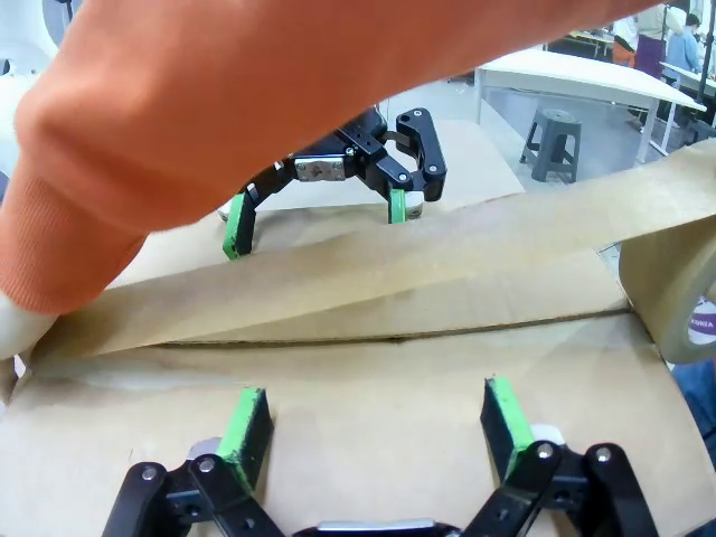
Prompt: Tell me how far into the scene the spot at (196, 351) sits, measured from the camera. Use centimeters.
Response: It's roughly 18.9 cm from the lens.

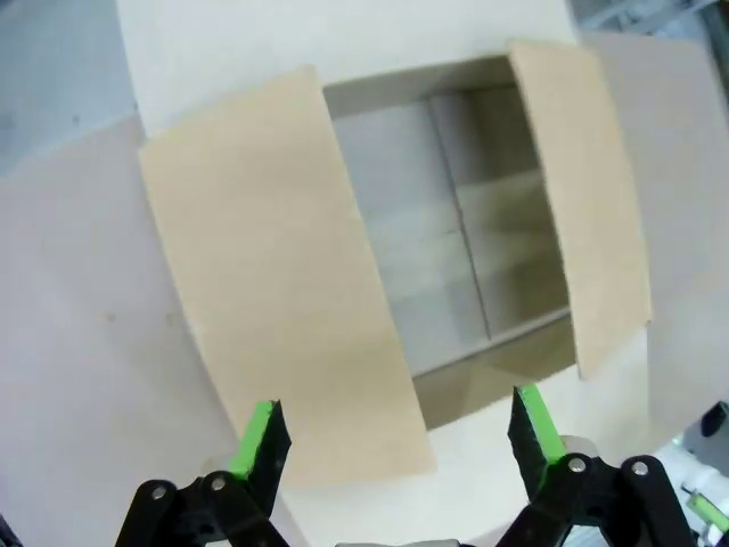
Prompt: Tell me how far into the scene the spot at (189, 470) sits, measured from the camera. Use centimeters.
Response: It's roughly 35.4 cm from the lens.

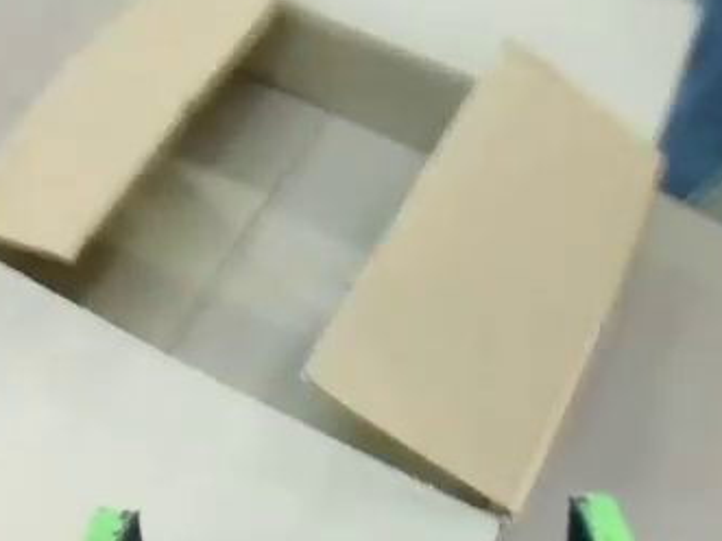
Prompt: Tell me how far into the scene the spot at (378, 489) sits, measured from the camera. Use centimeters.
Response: It's roughly 35.5 cm from the lens.

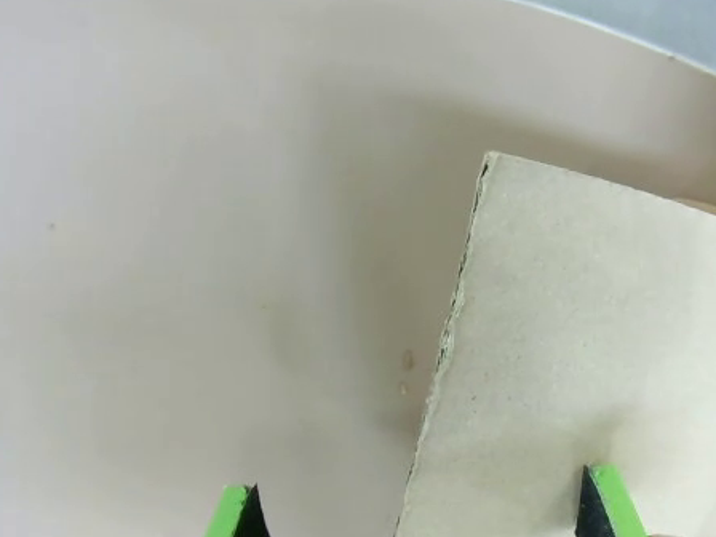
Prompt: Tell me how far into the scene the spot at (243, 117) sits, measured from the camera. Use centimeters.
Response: It's roughly 25.1 cm from the lens.

